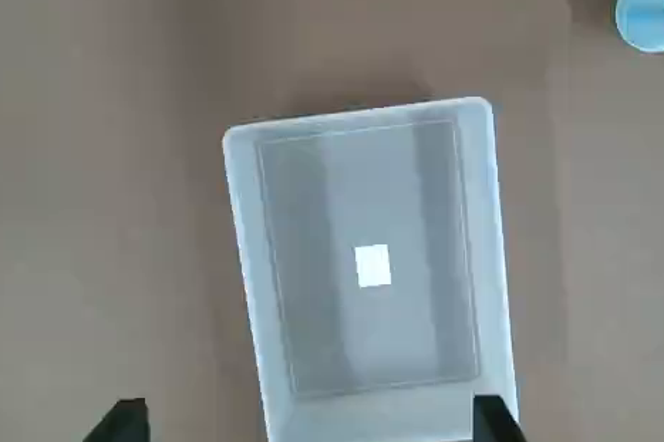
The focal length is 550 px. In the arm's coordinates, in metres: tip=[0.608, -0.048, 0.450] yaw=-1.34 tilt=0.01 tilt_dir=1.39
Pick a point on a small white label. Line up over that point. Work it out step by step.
Small white label: at (374, 272)
Spot straight below the gripper: (344, 212)
Offset right in the image ≈ 0.032 m
Offset up in the image ≈ -0.066 m
Image right, in the arm's axes = (cos(yaw), sin(yaw)) = (cos(-1.34), sin(-1.34)) = (0.229, -0.973)
Image up, in the arm's axes = (-sin(yaw), cos(yaw)) = (0.973, 0.229)
Move = offset right × image right + offset up × image up = 0.032 × (0.229, -0.973) + (-0.066) × (0.973, 0.229) = (-0.057, -0.046) m
Target = tip + move = (0.608, -0.048) + (-0.057, -0.046) = (0.551, -0.094) m
Length of the move = √((-0.057)² + (-0.046)²) = 0.073 m
Already lined up (within 0.02 m)? 0.073 ≥ 0.02, so no
